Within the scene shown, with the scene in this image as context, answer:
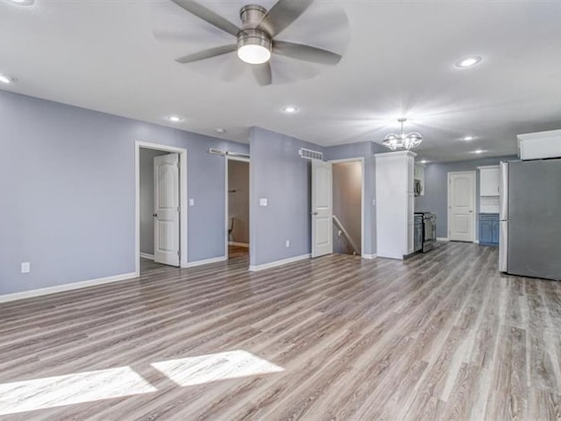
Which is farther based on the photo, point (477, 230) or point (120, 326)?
point (477, 230)

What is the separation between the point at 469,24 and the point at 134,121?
454cm

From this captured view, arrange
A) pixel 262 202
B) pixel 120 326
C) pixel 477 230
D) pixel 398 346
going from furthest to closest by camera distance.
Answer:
1. pixel 477 230
2. pixel 262 202
3. pixel 120 326
4. pixel 398 346

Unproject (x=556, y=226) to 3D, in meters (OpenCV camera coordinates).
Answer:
(4.09, 0.23, 4.36)

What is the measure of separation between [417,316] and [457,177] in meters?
7.58

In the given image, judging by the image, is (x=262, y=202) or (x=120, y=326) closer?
(x=120, y=326)

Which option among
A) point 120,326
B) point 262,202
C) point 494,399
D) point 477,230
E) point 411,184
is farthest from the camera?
point 477,230

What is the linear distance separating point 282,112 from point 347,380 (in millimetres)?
3562

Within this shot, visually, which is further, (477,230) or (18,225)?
(477,230)

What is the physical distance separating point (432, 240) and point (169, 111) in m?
6.97

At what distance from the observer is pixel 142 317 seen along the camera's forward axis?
123 inches

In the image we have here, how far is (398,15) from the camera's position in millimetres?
2115

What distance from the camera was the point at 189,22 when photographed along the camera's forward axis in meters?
2.20

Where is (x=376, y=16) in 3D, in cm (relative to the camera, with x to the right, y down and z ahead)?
(69, -139, 213)

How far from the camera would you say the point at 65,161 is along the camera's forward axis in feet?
13.4

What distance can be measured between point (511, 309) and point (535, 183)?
2.38 metres

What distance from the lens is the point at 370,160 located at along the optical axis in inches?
251

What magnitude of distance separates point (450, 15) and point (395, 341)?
2539 mm

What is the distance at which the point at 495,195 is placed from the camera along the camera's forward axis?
8.31 meters

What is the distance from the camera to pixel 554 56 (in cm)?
269

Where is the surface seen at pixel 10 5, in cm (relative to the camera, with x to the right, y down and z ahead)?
(-183, -139, 206)

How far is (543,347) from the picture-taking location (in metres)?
2.38

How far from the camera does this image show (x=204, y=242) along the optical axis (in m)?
5.88
